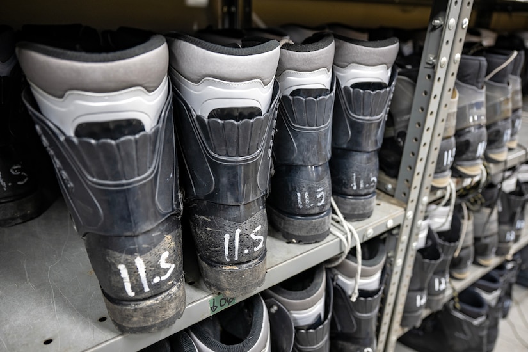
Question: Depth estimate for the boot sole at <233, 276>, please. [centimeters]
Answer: 61.9 centimetres.

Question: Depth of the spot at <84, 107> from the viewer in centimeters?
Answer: 46.7 centimetres.

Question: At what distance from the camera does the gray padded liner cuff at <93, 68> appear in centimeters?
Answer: 45.1 centimetres.

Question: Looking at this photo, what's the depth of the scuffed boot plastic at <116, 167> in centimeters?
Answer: 49.0 centimetres.

